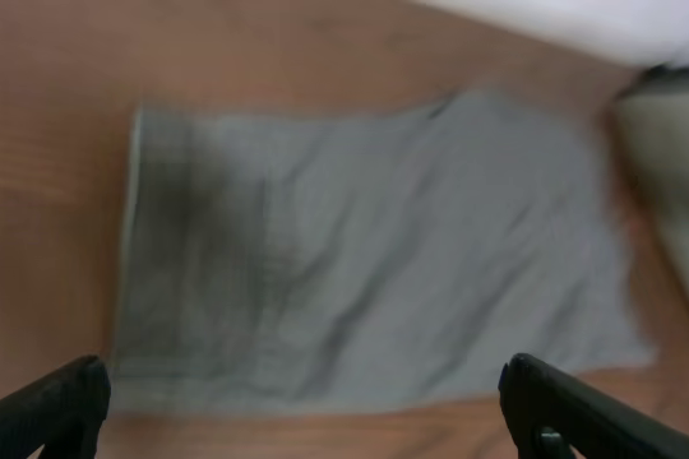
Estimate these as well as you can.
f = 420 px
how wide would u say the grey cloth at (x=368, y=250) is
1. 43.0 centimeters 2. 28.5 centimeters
2.
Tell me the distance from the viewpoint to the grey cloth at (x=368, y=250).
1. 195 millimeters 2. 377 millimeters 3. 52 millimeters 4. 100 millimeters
2.
